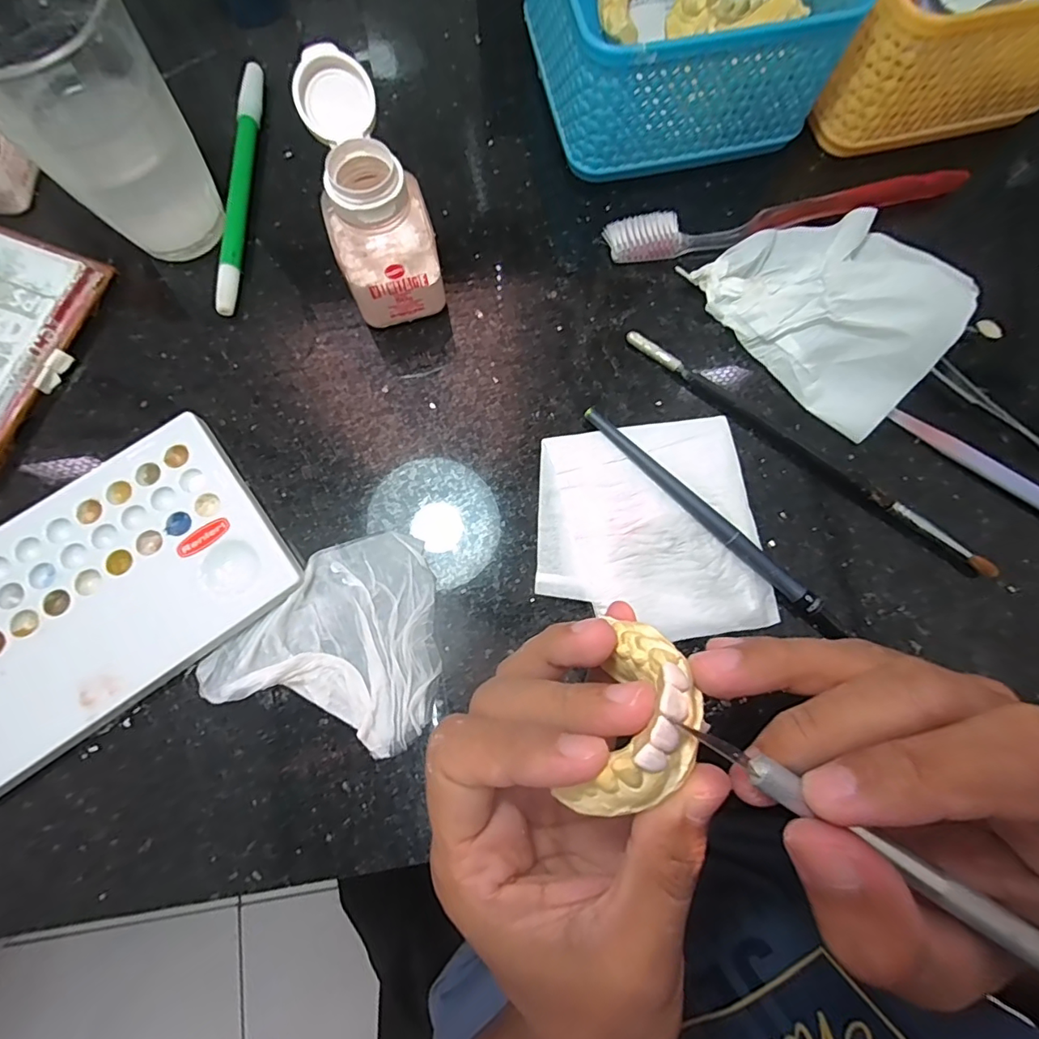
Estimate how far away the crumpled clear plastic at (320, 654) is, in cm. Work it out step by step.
Edge pixels: (196, 668), (441, 668)
True span across the view ≈ 10.2 cm
Apparent span = 441 − 196 = 245 px
Focal length ≈ 510 px
Distance from the camera = focal length × true span ÷ apparent span = 510 × 10.2 ÷ 245 = 21.2 cm
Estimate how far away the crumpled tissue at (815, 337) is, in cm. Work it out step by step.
Edge pixels: (732, 247), (899, 404)
True span across the view ≈ 10.5 cm
Apparent span = √((899 − 732)² + (404 − 247)²) = 229 px
Distance from the camera = focal length × true span ÷ apparent span = 510 × 10.5 ÷ 229 = 23.4 cm
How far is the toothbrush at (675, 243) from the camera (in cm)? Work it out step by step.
Edge pixels: (603, 241), (960, 187)
True span across the view ≈ 18.3 cm
Apparent span = √((960 − 603)² + (241 − 187)²) = 361 px
Distance from the camera = focal length × true span ÷ apparent span = 510 × 18.3 ÷ 361 = 25.9 cm
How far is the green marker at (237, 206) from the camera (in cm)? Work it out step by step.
Edge pixels: (255, 62), (224, 316)
True span across the view ≈ 12.9 cm
Apparent span = √((255 − 224)² + (316 − 62)²) = 256 px
Distance from the camera = focal length × true span ÷ apparent span = 510 × 12.9 ÷ 256 = 25.7 cm
